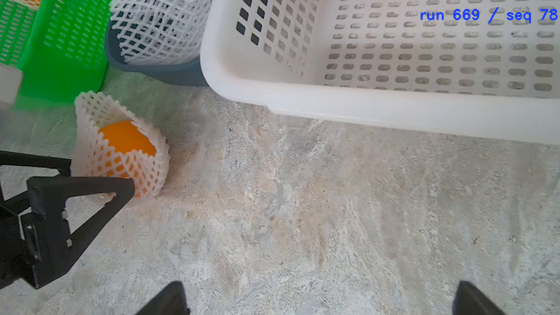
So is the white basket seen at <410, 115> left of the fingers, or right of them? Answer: right
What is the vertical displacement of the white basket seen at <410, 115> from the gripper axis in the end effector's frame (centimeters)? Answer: up 2.9
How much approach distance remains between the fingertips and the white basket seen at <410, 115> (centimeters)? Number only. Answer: 6.5
